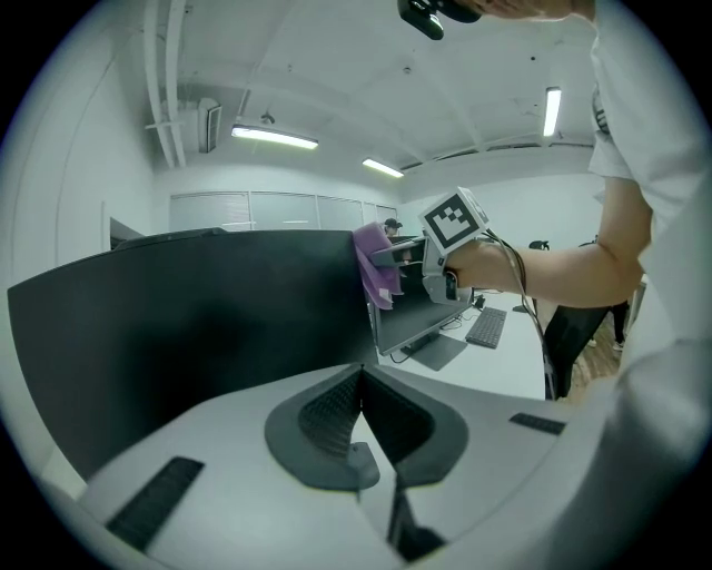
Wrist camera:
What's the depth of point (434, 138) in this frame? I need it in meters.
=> 2.83
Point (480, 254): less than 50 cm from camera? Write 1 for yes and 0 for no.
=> 1
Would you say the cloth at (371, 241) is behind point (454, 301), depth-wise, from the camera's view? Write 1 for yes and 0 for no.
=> 1
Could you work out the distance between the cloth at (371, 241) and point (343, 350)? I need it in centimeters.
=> 20
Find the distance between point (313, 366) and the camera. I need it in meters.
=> 0.23
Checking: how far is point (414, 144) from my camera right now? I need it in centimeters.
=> 310
